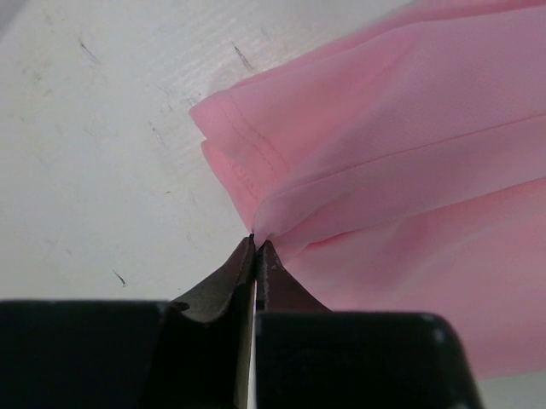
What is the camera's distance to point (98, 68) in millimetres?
182

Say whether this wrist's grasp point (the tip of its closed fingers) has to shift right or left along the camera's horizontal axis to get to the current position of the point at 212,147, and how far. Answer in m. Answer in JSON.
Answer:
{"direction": "left", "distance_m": 0.027}

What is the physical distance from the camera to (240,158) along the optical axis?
0.183 metres

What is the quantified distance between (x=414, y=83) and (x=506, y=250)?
0.336ft

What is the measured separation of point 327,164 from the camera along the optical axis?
0.541 ft

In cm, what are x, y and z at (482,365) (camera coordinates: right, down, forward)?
(12.7, 9.6, 19.9)

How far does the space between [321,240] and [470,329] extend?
0.337ft

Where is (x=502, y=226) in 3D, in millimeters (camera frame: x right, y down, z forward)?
(119, 10, 170)

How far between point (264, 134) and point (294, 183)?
0.032 meters

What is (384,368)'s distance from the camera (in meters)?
0.030

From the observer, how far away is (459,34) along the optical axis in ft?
0.471

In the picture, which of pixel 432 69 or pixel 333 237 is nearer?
pixel 432 69

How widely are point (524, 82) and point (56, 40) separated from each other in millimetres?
234

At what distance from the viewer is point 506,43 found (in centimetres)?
14.2

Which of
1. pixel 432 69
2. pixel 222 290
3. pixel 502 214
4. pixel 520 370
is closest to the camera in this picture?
pixel 222 290

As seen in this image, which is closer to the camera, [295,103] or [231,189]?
[295,103]

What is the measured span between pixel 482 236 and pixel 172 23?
0.194 metres

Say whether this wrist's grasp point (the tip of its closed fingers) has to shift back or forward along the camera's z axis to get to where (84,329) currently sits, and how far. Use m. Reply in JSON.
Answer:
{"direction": "back", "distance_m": 0.117}

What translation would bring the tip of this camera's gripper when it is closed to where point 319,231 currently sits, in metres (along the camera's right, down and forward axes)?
(0.031, -0.005, 0.026)

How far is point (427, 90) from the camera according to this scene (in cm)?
14.9

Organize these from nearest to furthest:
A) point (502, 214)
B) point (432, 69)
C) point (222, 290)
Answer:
point (222, 290)
point (432, 69)
point (502, 214)

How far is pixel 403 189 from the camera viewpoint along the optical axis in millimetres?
163

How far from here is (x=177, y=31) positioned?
0.554ft

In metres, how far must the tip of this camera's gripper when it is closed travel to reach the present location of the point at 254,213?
0.041

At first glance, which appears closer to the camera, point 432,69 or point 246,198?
point 432,69

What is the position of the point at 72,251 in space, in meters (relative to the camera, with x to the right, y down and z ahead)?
(-0.137, 0.031, 0.228)

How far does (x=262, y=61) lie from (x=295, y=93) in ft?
0.077
